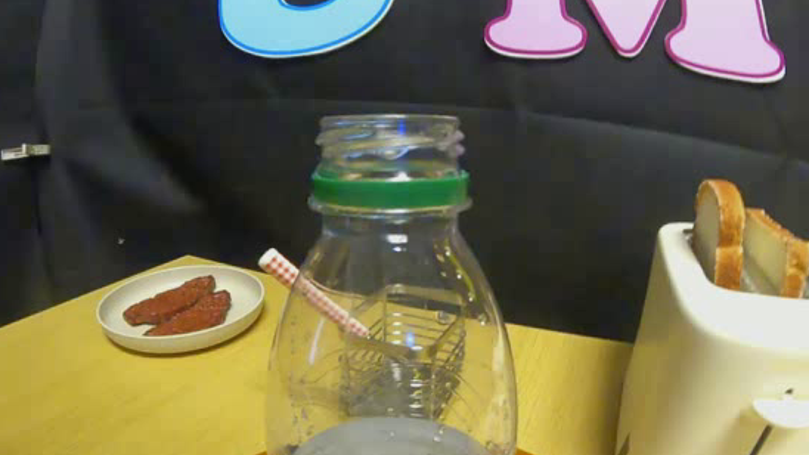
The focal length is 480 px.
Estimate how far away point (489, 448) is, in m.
0.097
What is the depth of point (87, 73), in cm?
80.3
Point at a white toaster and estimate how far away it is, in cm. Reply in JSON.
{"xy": [749, 364], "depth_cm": 16.4}
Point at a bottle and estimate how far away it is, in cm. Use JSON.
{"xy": [394, 398], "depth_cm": 9.1}
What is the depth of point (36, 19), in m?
0.720
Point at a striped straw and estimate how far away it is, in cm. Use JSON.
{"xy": [335, 312], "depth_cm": 9.3}
